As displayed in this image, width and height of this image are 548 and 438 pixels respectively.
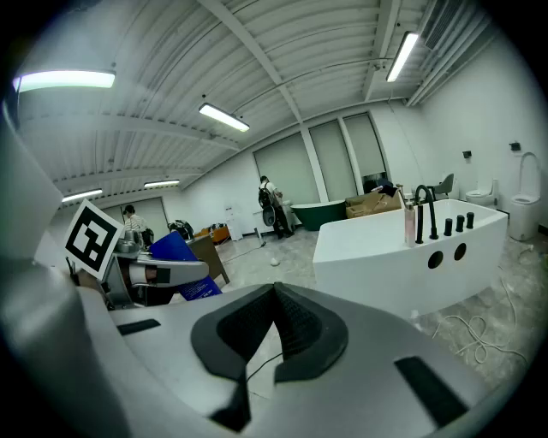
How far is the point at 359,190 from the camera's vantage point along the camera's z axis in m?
2.856

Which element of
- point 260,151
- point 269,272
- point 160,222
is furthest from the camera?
point 160,222

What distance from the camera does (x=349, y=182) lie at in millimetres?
3018

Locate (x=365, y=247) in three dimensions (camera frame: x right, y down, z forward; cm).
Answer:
(50.5, 15.8, 62.4)

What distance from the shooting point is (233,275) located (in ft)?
6.257

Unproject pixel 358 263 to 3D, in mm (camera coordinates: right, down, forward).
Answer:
(428, 223, 573)

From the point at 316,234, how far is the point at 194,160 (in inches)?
162.77

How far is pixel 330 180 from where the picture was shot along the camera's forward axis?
318.4 cm

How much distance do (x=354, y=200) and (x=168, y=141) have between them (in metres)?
4.192

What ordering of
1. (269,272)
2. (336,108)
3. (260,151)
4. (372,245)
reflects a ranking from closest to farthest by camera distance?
1. (372,245)
2. (269,272)
3. (336,108)
4. (260,151)

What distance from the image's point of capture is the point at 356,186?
9.601ft

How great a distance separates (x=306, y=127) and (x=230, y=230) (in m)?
3.813

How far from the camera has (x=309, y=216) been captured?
282.7 centimetres

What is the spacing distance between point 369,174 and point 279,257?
3.017 metres

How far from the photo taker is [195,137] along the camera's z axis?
2.180 metres

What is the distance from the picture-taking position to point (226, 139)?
3019mm

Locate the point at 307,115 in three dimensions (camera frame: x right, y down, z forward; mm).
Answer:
(845, -2604, 2696)

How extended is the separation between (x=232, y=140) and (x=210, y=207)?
263.3 centimetres

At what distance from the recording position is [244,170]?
152.53 inches

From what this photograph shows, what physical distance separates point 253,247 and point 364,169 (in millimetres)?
3410

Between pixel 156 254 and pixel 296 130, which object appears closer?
pixel 156 254

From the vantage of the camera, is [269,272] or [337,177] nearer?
[269,272]
